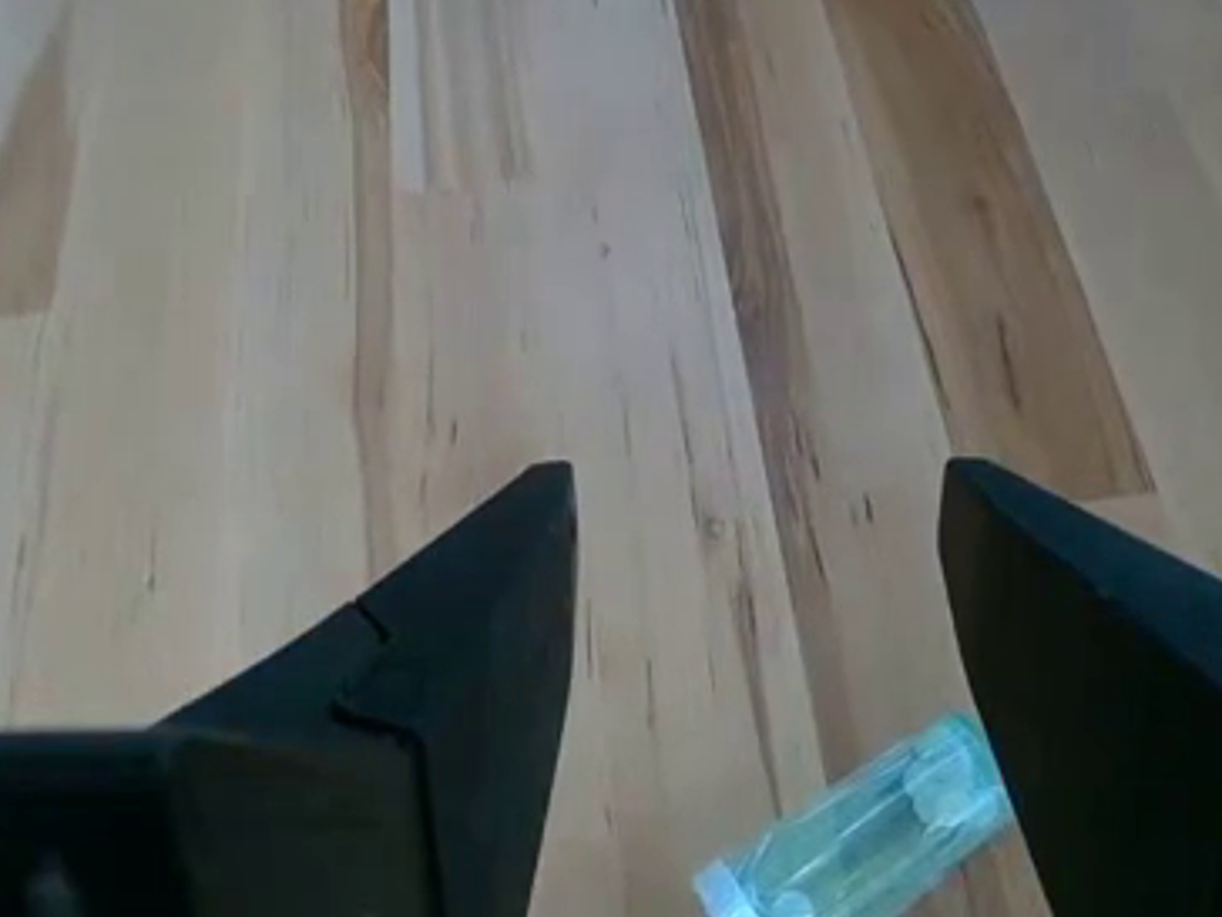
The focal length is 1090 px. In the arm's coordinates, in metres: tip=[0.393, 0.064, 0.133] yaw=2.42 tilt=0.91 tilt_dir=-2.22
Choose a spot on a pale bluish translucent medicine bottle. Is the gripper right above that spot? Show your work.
Pale bluish translucent medicine bottle: pixel (847, 858)
Spot straight below the gripper: (782, 746)
Error right in the image ≈ 0.011 m
Error up in the image ≈ -0.022 m
Image right, in the arm's axes = (cos(yaw), sin(yaw)) = (cos(2.42), sin(2.42)) = (-0.751, 0.661)
Image up, in the arm's axes = (-sin(yaw), cos(yaw)) = (-0.661, -0.751)
Move = error right × image right + error up × image up = 0.011 × (-0.751, 0.661) + (-0.022) × (-0.661, -0.751) = (0.006, 0.024) m
New position = tip + move = (0.393, 0.064) + (0.006, 0.024) = (0.399, 0.088) m
Length of the move = √(0.006² + 0.024²) = 0.025 m
Lined up (within 0.02 m)? 0.025 ≥ 0.02, so no
